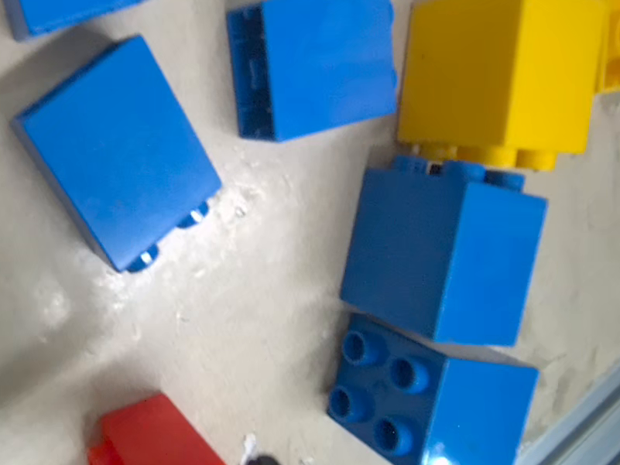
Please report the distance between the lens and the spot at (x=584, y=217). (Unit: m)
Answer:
0.243 m.
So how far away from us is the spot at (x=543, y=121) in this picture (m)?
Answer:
0.162 m.
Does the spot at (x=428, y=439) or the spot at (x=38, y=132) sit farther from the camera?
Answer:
The spot at (x=428, y=439).
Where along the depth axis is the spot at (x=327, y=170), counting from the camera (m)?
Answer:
0.161 m.
